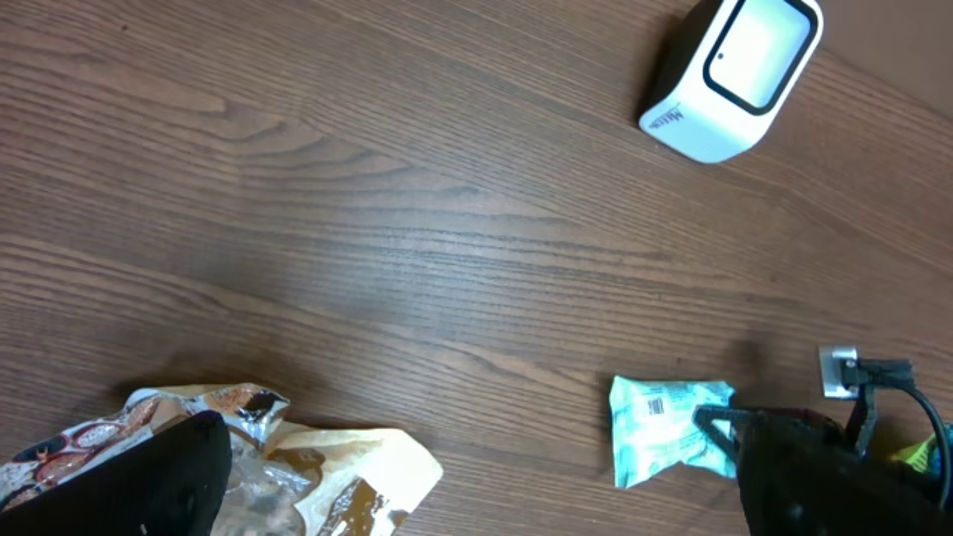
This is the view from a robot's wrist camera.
How far left or right of the fingertips is the small white barcode scanner at (742, 45)? Use a full sentence.
The arm's lateral step to align the jaws with the small white barcode scanner at (742, 45) is 0.199 metres to the right.
Q: how far are the fingertips from the pale green packet at (660, 439)? Use a full sentence.
Measured from the fingertips, the pale green packet at (660, 439) is 0.356 metres away.
Distance of the small white barcode scanner at (742, 45) from the lens? Use a full sentence.
Seen from the camera, the small white barcode scanner at (742, 45) lies at a depth of 0.363 metres.
